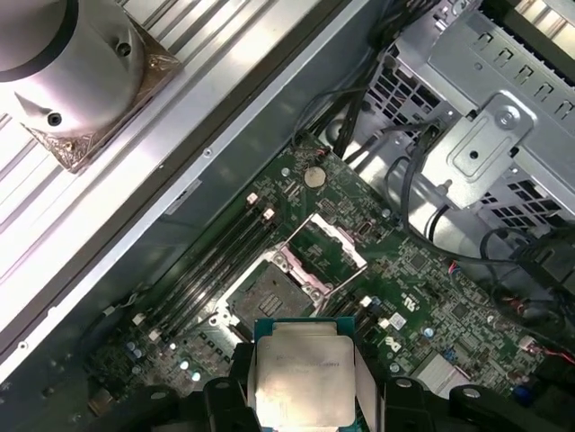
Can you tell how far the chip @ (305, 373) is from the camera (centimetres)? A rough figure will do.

The chip @ (305, 373) sits about 15 centimetres away.

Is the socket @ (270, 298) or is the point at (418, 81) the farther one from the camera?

Probably the socket @ (270, 298).

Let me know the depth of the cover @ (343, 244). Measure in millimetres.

Estimated at 330 millimetres.

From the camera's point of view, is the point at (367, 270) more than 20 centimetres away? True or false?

true

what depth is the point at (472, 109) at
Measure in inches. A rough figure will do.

Approximately 10 inches.

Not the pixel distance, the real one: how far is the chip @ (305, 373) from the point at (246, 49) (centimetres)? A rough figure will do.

33 centimetres

